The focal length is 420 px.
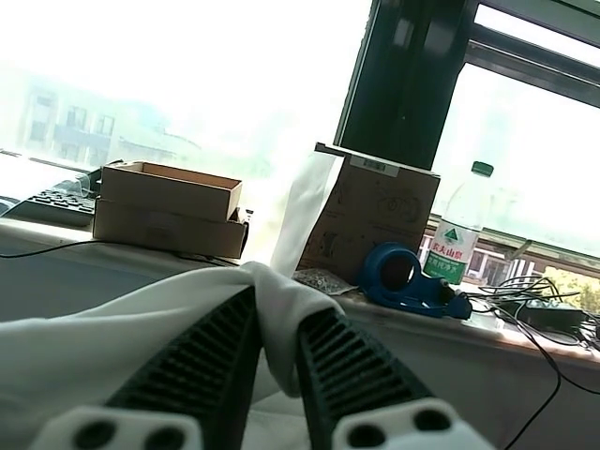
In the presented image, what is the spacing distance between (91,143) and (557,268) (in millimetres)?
1124

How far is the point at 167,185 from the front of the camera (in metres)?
0.568

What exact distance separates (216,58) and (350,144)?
1.122ft

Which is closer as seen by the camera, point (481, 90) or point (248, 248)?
point (248, 248)

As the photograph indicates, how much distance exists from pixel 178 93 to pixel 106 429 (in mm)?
899

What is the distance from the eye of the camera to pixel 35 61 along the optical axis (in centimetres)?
85.4

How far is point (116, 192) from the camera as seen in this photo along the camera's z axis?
0.560 meters

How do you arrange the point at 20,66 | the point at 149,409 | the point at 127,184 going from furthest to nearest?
the point at 20,66, the point at 127,184, the point at 149,409

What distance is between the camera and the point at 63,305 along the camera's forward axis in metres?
0.537

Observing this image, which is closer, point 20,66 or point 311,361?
point 311,361

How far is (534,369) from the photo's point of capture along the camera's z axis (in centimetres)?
64.9

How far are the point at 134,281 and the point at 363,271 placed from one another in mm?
319

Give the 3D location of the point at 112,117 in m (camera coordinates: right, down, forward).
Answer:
(-0.382, -0.212, 0.890)

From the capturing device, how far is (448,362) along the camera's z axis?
2.048 ft

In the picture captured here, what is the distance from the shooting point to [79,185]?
2.301 feet

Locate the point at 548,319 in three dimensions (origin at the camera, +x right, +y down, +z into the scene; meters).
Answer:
(0.433, 0.170, 0.731)

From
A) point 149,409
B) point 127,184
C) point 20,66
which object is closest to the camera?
point 149,409

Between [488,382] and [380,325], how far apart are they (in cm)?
20.9

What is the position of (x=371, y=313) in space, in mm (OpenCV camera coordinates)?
(104, 128, 579)

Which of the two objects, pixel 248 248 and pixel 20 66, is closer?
pixel 248 248

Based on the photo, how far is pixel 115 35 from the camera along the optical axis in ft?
2.824

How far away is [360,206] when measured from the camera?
636 mm

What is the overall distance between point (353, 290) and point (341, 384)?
537mm
